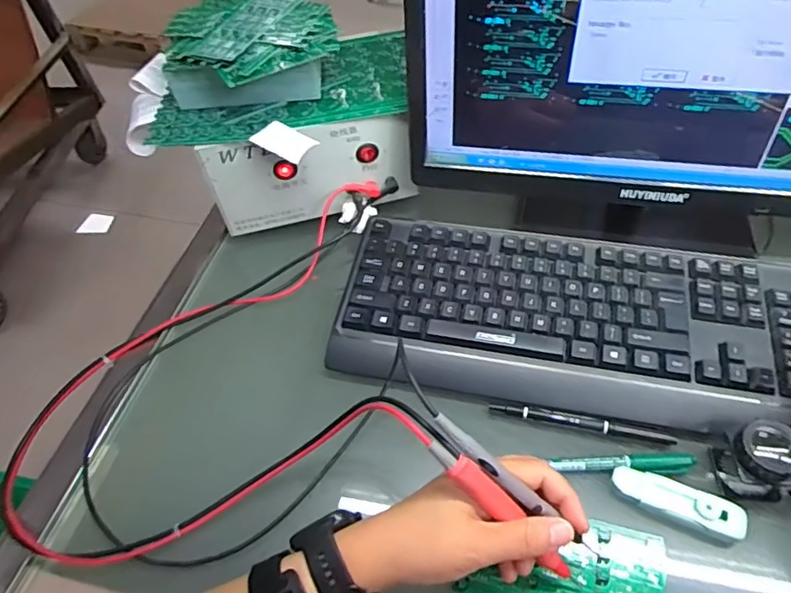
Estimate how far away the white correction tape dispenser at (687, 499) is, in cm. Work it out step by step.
Edge pixels: (611, 477), (748, 528)
Actual size ≈ 10.3 cm
Apparent size = √((748 - 611)² + (528 - 477)²) = 146 px
Focal length ≈ 550 px
Distance from the camera = focal length × actual size / apparent size = 550 × 10.3 / 146 = 38.8 cm
